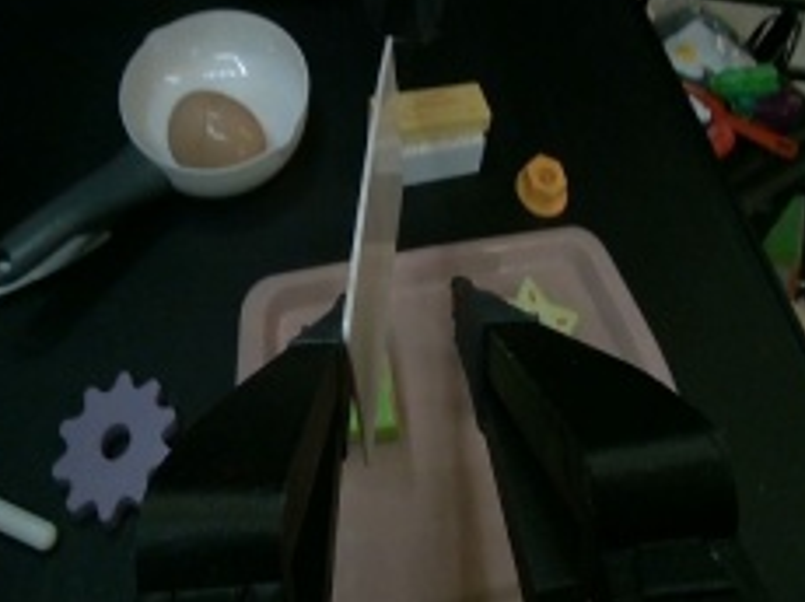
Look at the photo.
The distance between the lens and the purple gear is 10.6 inches.
At its longest, the brown ball measures roughly 2.2 inches.
Between the pink board and the brown ball, the one lying at greater depth is the brown ball.
The brown ball at pixel (x=218, y=99) lies at a distance from the purple gear at pixel (x=113, y=442) of about 6.2 inches.
